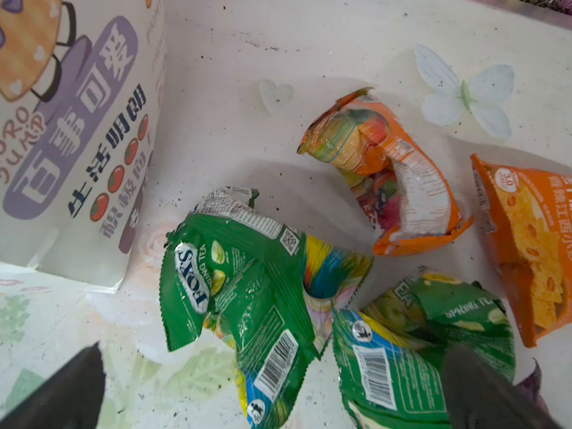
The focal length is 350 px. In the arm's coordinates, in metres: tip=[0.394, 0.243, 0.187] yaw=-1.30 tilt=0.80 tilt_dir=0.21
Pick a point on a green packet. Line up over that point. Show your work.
Green packet: at (254, 282)
Going straight down, the gripper lands at: (258, 330)
Offset right in the picture ≈ -0.003 m
Offset up in the picture ≈ 0.024 m
Picture right, in the arm's axes = (cos(yaw), sin(yaw)) = (cos(-1.30), sin(-1.30)) = (0.267, -0.964)
Picture up, in the arm's axes = (-sin(yaw), cos(yaw)) = (0.964, 0.267)
Move = offset right * picture right + offset up * picture up = -0.003 * (0.267, -0.964) + 0.024 * (0.964, 0.267) = (0.022, 0.009) m
Target = tip + move = (0.394, 0.243) + (0.022, 0.009) = (0.416, 0.252) m
Distance to move = sqrt(0.022^2 + 0.009^2) = 0.024 m
Already lined up (within 0.02 m)? 0.024 >= 0.02, so no
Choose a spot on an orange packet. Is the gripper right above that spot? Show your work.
Orange packet: at (563, 232)
Going straight down, the gripper lands at: (258, 330)
Offset right in the picture ≈ 0.238 m
Offset up in the picture ≈ 0.060 m
Picture right, in the arm's axes = (cos(yaw), sin(yaw)) = (cos(-1.30), sin(-1.30)) = (0.267, -0.964)
Picture up, in the arm's axes = (-sin(yaw), cos(yaw)) = (0.964, 0.267)
Move = offset right * picture right + offset up * picture up = 0.238 * (0.267, -0.964) + 0.060 * (0.964, 0.267) = (0.121, -0.213) m
Target = tip + move = (0.394, 0.243) + (0.121, -0.213) = (0.515, 0.030) m
Distance to move = sqrt(0.121^2 + (-0.213)^2) = 0.245 m
Lined up (within 0.02 m)? 0.245 >= 0.02, so no
